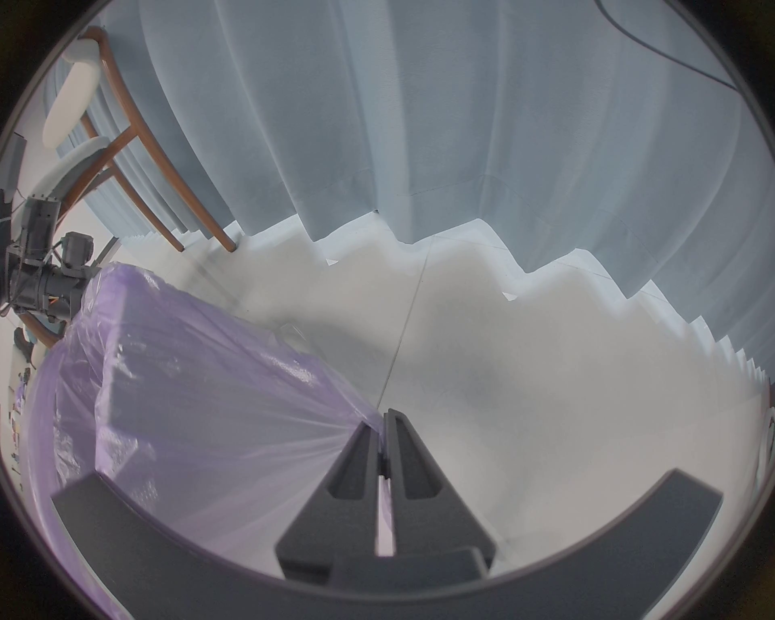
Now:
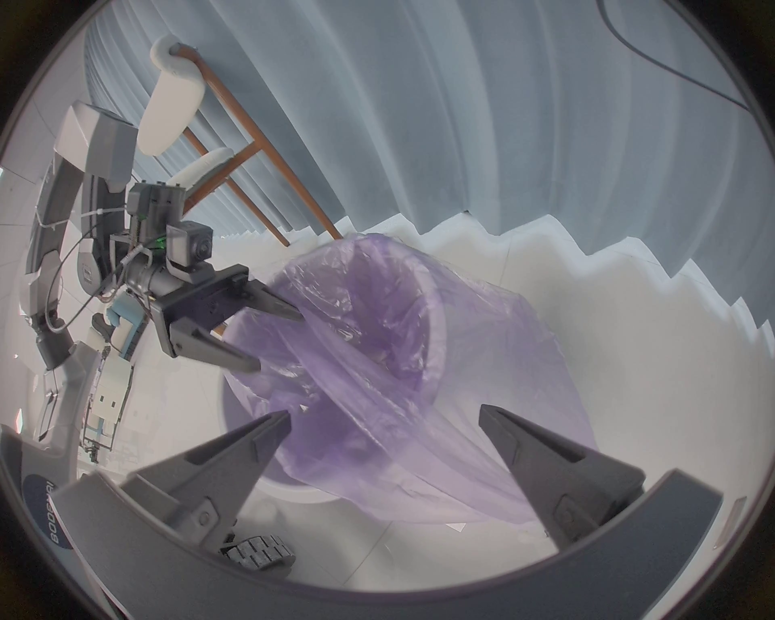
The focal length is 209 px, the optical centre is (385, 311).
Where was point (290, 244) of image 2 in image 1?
[184, 248]
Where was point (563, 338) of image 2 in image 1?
[494, 385]
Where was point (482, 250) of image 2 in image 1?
[390, 262]
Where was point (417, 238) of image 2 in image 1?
[311, 245]
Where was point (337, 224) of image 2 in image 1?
[226, 229]
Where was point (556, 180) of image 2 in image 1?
[490, 173]
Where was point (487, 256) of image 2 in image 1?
[397, 270]
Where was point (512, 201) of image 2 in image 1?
[429, 196]
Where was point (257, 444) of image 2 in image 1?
on the gripper
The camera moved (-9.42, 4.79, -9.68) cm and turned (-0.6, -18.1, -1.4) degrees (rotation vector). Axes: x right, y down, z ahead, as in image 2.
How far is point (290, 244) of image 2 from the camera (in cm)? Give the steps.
Same point in image 1: (184, 248)
Lens distortion: too large to triangulate
Depth by eye ≈ 83.4 cm
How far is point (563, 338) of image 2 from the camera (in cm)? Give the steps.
Same point in image 1: (494, 385)
Lens distortion: too large to triangulate
Depth by eye ≈ 27.5 cm
